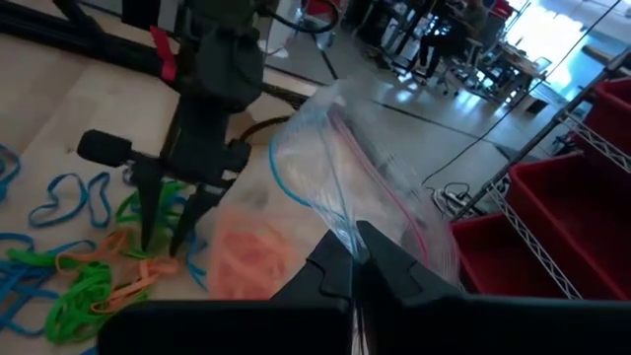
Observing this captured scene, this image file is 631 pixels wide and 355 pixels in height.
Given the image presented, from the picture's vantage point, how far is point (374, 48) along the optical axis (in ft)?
14.39

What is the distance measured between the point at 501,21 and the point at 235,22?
498.1 centimetres

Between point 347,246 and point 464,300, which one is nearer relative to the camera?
point 464,300

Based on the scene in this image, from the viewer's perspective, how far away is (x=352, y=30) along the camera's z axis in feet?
15.25

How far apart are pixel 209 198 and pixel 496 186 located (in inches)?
46.24

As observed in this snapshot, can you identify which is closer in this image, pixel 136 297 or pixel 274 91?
pixel 136 297

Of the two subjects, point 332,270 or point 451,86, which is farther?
point 451,86

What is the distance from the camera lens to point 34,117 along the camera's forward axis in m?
0.41

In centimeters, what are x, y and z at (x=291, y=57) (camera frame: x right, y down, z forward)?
(-26.6, -118.2, 312.5)

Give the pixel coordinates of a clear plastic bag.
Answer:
(345, 177)

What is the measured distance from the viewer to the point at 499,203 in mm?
1176

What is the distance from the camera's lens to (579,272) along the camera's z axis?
883mm

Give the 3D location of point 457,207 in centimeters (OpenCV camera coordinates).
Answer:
(97.4, 20.2, 223.3)

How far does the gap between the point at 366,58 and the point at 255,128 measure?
4.00m

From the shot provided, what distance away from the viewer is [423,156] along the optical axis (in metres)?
2.76

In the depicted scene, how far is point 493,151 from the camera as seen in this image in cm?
367.1

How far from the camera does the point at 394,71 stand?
425.0 centimetres

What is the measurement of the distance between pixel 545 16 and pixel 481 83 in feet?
3.61
